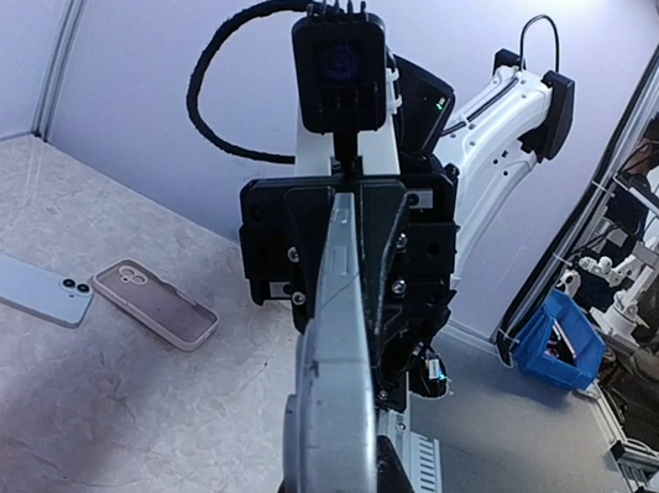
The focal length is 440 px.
Determine the additional camera distance of the pinkish case at x=153, y=304 over the pale blue phone at x=26, y=288.

8.9 cm

Need depth of the surface at x=214, y=245 from the camera.

67.4 cm

Depth of the surface at x=564, y=62 from the viewer?

60.2 cm

Pick the nearer of the surface at x=198, y=471 and the surface at x=618, y=163.

the surface at x=198, y=471

I'd like the distance from the camera to the surface at x=412, y=272.

20.2 cm

I'd like the distance from the camera to the surface at x=418, y=387.

56.1 cm

Please determine how far apart the surface at x=618, y=163 and the pinkish case at x=153, y=304 are.

74.3 cm

Estimate the distance from the camera to the surface at x=308, y=25.

14.6 cm

